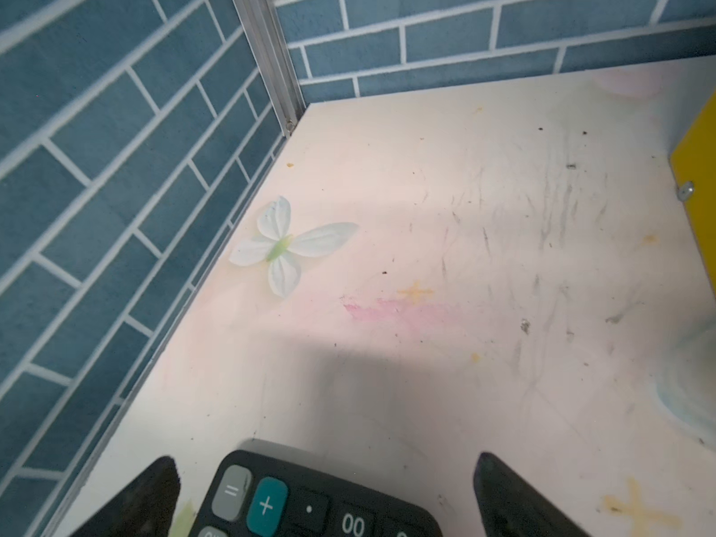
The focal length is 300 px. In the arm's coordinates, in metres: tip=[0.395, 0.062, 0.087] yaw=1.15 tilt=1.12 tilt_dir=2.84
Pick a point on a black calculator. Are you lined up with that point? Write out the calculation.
Black calculator: at (269, 496)
Where the gripper would land if lowered vertically: (354, 491)
Offset right in the picture ≈ -0.043 m
Offset up in the picture ≈ -0.001 m
Picture right, in the arm's axes = (cos(yaw), sin(yaw)) = (cos(1.15), sin(1.15)) = (0.408, 0.913)
Picture up, in the arm's axes = (-sin(yaw), cos(yaw)) = (-0.913, 0.408)
Move = offset right · picture right + offset up · picture up = -0.043 · (0.408, 0.913) + (-0.001) · (-0.913, 0.408) = (-0.017, -0.040) m
New position = tip + move = (0.395, 0.062) + (-0.017, -0.040) = (0.378, 0.022) m
Length of the move = √((-0.017)² + (-0.040)²) = 0.043 m
Lined up (within 0.02 m)? 0.043 ≥ 0.02, so no
